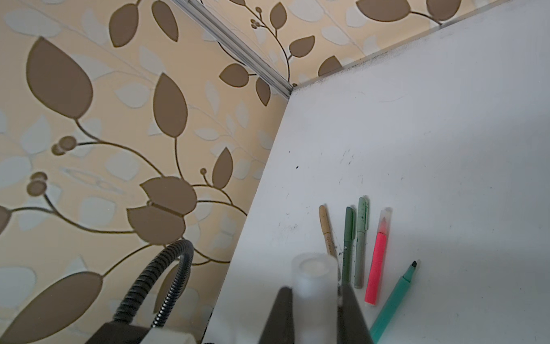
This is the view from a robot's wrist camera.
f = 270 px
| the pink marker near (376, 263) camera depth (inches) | 15.8 |
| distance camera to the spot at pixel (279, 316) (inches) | 3.2 |
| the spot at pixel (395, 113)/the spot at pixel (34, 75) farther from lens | spot at pixel (34, 75) |
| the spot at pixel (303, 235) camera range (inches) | 22.2 |
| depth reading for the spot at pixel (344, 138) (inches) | 23.1 |
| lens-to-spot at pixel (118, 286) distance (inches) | 26.0 |
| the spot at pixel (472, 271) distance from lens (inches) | 12.2 |
